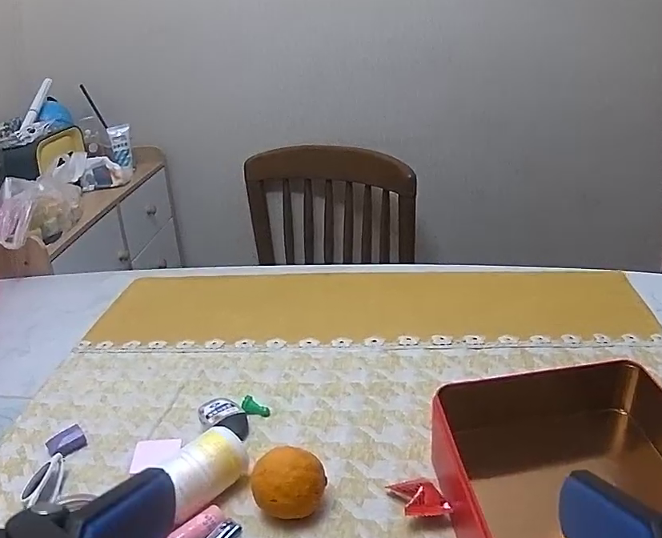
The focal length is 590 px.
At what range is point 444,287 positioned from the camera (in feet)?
2.373

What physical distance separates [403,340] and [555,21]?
0.981 metres

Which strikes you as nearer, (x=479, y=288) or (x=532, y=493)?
(x=532, y=493)

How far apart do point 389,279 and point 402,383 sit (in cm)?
22.5

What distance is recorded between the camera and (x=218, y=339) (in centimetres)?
65.8

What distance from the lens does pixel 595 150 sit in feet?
4.391

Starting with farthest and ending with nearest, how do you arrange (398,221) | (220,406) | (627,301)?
1. (398,221)
2. (627,301)
3. (220,406)

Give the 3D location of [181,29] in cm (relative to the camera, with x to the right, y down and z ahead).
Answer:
(-35.4, -56.9, 129.7)

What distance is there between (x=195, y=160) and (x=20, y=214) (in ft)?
2.066

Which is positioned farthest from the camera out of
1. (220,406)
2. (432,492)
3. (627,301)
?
(627,301)

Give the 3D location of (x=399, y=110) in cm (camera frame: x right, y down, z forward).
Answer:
(15.5, -36.9, 134.7)

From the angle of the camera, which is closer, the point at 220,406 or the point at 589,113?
the point at 220,406

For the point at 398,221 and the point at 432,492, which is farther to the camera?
the point at 398,221

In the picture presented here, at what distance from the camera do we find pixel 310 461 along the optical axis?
1.325 feet

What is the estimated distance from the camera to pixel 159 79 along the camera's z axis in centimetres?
135.3

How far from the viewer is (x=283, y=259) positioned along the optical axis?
152.1 cm

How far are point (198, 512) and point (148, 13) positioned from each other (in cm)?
121.9

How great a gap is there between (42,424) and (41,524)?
531mm

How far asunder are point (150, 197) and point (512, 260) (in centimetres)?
90.3

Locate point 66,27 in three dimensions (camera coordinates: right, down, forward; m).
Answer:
(-0.658, -0.613, 1.298)

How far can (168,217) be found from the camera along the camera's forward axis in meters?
1.455

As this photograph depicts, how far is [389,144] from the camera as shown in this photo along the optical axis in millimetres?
1387

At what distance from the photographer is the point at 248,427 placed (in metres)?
0.512
